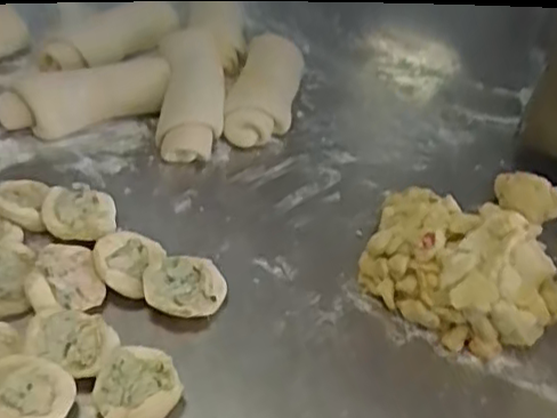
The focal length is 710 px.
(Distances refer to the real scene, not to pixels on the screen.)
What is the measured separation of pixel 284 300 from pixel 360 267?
6.5 centimetres

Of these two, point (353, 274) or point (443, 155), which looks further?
point (443, 155)

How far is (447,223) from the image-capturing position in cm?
53.1

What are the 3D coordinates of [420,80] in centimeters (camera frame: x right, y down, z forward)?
(14.8, -13.4, 74.9)

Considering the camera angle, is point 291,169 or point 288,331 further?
point 291,169

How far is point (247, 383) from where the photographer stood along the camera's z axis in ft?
1.574

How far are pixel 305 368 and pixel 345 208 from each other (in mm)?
163

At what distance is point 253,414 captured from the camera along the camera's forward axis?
46.2 centimetres

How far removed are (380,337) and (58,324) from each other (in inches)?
8.91

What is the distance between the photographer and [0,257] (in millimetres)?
497

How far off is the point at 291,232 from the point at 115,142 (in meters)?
0.184

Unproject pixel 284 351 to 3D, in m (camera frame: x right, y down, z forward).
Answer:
(0.004, 0.100, 0.502)

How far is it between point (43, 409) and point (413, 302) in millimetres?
265

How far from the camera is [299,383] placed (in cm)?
48.6

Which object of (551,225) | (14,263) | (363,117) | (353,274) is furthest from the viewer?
(363,117)

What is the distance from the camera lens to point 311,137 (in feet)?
2.177

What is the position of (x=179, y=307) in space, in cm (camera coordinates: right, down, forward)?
(-6.9, 6.9, 49.9)

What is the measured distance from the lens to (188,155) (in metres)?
0.613

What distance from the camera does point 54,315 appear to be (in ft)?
1.530

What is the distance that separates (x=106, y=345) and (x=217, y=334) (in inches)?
3.19

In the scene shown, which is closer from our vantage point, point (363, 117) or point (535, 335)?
point (535, 335)

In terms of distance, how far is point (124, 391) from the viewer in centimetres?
44.2

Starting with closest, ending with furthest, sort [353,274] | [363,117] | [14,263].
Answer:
[14,263] → [353,274] → [363,117]
